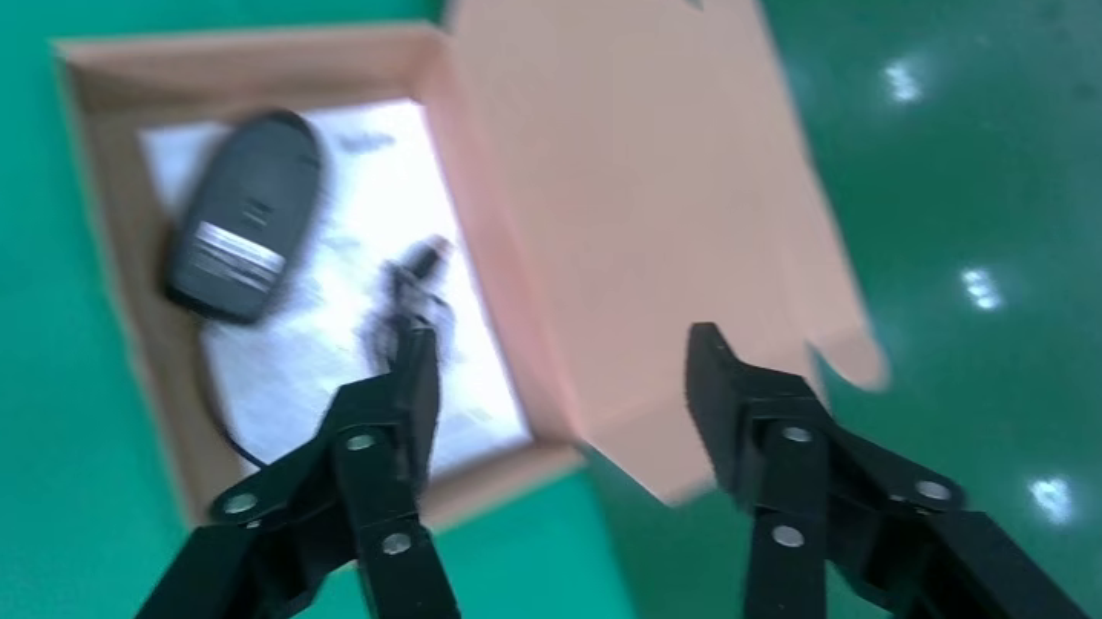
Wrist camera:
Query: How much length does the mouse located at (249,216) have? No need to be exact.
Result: About 11 cm
